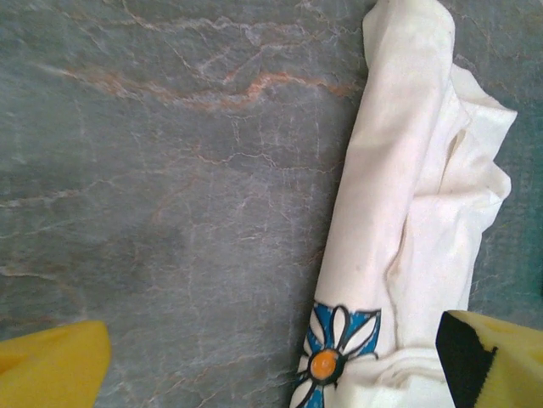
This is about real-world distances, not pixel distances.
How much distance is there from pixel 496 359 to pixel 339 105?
176 millimetres

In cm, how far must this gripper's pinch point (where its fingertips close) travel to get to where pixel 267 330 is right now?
10.5

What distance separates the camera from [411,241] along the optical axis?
220mm

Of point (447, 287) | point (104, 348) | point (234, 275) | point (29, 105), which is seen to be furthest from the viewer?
point (447, 287)

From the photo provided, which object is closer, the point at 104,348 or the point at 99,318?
the point at 104,348

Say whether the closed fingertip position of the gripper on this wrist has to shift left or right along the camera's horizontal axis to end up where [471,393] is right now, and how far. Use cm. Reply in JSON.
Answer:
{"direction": "right", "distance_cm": 4.8}

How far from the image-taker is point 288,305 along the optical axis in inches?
7.84

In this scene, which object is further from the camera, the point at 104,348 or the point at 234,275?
the point at 234,275

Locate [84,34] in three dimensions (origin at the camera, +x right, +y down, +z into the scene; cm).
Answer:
(-7.5, -7.0, 13.6)

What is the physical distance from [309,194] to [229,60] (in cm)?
8.8

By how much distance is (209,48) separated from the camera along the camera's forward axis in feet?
0.544

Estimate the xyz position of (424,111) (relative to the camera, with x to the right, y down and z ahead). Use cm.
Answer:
(9.5, -5.6, 20.1)

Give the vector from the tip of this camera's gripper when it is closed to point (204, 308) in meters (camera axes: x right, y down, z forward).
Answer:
(-0.033, 0.018, 0.076)

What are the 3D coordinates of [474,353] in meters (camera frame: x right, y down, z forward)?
(0.049, 0.035, 0.078)

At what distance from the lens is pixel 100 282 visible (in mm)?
143

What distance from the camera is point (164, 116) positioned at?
155mm

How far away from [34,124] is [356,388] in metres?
0.202

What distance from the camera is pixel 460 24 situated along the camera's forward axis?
11.58 inches

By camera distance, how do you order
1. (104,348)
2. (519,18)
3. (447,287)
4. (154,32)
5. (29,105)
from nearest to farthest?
(104,348), (29,105), (154,32), (447,287), (519,18)

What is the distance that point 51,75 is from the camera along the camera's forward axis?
0.130 meters

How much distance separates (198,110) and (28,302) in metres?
0.108

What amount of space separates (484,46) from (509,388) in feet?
1.161

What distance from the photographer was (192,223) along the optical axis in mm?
164

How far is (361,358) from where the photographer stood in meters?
0.191

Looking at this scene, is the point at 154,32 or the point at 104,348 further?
the point at 154,32

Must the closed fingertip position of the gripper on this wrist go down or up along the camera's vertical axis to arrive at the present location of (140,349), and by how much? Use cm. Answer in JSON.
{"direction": "down", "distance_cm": 3.2}

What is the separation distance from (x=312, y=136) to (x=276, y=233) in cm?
6.4
